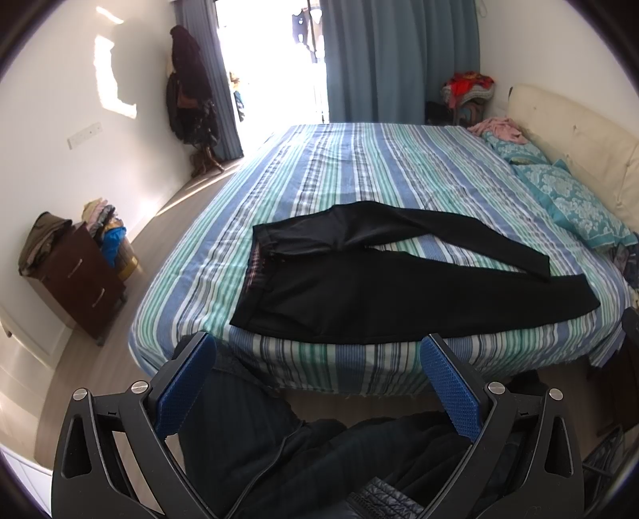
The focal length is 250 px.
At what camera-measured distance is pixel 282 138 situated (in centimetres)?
147.0

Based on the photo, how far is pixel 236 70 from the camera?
2421 mm

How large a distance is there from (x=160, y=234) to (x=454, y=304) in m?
2.013

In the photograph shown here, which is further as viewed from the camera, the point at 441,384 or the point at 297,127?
the point at 297,127

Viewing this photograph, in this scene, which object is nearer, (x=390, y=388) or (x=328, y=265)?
(x=390, y=388)

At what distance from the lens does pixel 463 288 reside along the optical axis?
45.5 cm

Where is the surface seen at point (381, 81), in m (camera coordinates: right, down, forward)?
(0.667, -1.884, 1.954)

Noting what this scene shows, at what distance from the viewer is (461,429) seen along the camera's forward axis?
6.4cm

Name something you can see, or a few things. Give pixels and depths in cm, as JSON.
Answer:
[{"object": "pants", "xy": [391, 288], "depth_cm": 47.8}]

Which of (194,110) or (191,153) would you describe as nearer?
(194,110)

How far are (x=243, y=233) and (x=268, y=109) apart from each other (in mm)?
3166

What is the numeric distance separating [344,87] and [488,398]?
9.080ft

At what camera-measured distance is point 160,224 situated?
1824 mm

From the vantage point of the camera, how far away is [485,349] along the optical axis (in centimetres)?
36.1

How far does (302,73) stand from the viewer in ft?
8.461

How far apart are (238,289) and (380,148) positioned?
1064 millimetres

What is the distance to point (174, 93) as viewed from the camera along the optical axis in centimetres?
168.2

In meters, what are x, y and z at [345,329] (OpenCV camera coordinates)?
(0.050, 0.111, 0.422)
